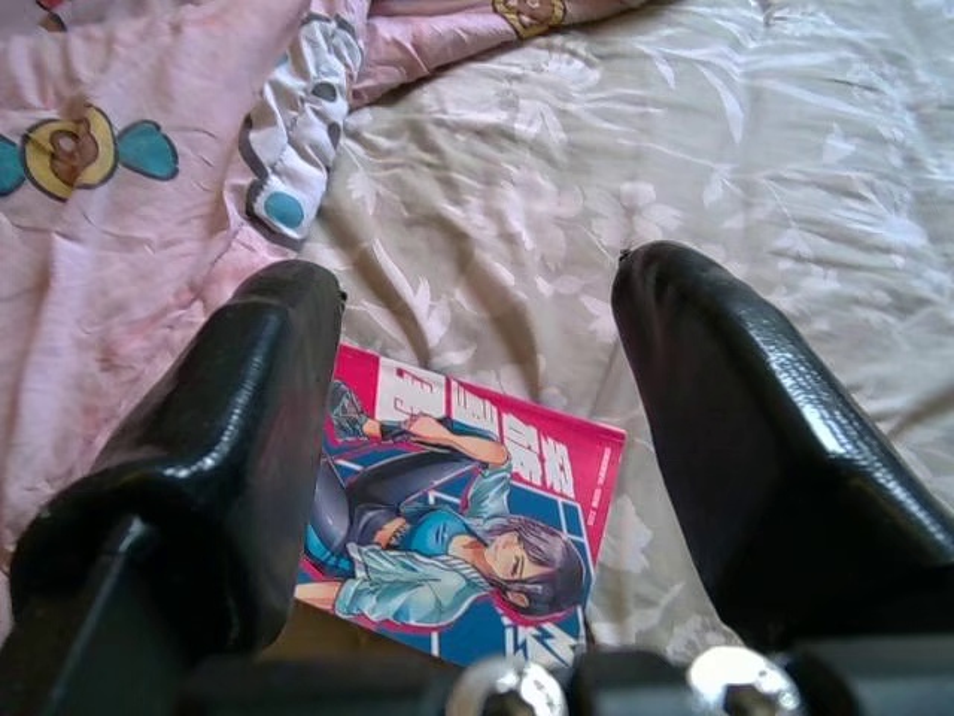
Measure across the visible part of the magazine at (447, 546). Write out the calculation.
True size ~ 14.9 cm
Edge pixels: (419, 647), (492, 391)
Apparent size = sqrt((492 - 419)**2 + (647 - 391)**2) = 266 px
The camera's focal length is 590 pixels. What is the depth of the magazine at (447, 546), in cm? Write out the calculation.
Distance = focal length * true size / apparent size = 590 * 14.9 / 266 = 33.0 cm
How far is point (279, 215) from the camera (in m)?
0.430
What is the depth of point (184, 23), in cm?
48.3
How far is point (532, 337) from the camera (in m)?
0.395
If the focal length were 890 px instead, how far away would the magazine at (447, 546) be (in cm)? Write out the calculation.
Distance = focal length * true size / apparent size = 890 * 14.9 / 266 = 49.9 cm
